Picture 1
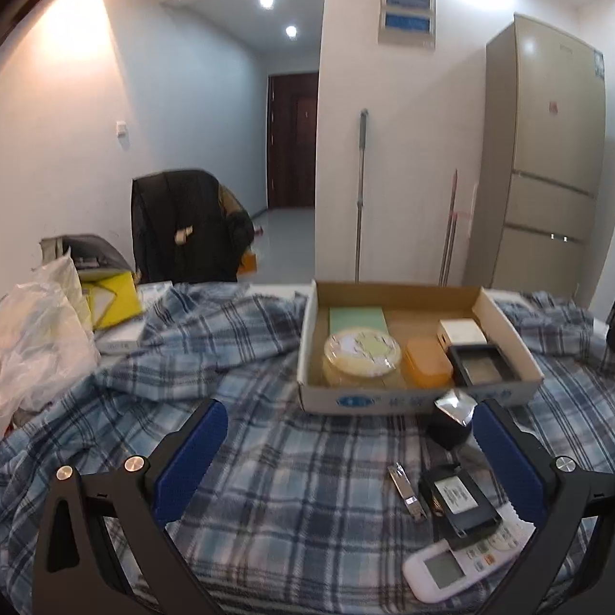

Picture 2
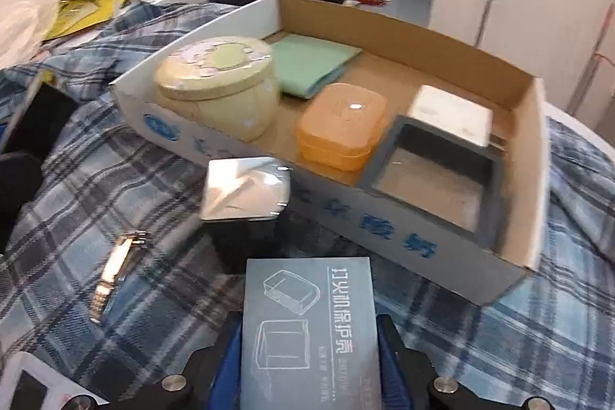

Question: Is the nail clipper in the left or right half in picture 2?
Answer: left

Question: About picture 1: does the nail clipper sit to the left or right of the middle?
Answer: right

